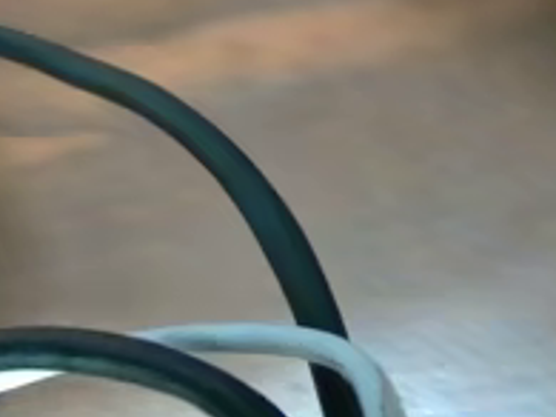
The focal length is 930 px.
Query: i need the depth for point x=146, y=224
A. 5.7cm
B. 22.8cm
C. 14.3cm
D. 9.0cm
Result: B. 22.8cm
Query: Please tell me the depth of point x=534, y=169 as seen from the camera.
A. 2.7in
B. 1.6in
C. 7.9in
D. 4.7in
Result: C. 7.9in
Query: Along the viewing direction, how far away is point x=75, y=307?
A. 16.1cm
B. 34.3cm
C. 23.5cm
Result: C. 23.5cm
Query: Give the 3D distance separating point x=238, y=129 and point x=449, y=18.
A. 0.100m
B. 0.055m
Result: B. 0.055m
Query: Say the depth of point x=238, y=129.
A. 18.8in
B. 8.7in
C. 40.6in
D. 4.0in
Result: B. 8.7in
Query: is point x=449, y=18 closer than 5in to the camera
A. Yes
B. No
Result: B. No
